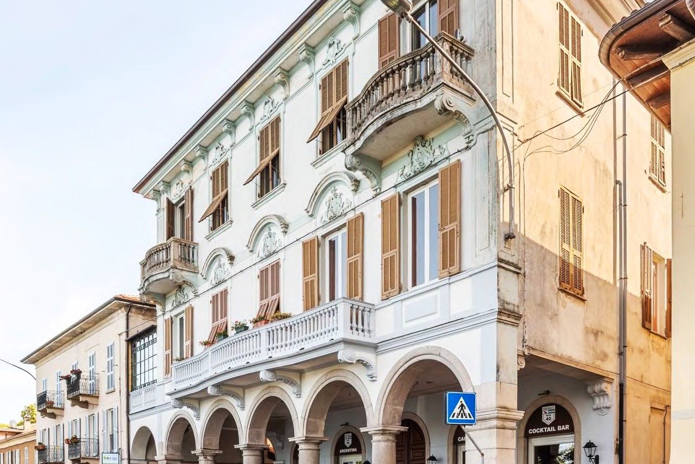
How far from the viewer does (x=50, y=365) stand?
49.5 m

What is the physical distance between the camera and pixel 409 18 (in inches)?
519

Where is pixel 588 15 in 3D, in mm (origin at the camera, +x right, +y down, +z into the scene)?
(5150, -4636, 19650)

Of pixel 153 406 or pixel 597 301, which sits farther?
pixel 153 406

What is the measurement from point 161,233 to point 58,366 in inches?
732

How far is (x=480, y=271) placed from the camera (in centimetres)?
1597

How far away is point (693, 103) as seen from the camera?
13522 millimetres

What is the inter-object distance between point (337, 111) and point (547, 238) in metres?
6.02

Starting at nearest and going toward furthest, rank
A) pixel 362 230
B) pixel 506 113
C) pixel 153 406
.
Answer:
pixel 506 113 < pixel 362 230 < pixel 153 406

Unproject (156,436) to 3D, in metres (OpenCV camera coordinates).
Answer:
(-6.18, 6.63, 30.56)

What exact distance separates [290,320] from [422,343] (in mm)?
3836

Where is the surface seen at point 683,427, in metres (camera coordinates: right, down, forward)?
(4.65, 2.70, 12.86)

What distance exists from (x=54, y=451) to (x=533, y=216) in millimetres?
33703

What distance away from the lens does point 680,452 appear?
505 inches

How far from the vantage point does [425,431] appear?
21.6m

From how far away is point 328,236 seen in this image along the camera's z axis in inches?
831

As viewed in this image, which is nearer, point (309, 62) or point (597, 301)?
point (597, 301)

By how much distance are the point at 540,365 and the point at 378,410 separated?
3.22 meters

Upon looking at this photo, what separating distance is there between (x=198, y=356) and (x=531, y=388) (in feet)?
30.2

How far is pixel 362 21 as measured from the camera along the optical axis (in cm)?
2028

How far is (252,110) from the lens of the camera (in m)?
25.4

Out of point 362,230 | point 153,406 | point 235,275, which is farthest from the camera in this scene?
point 153,406
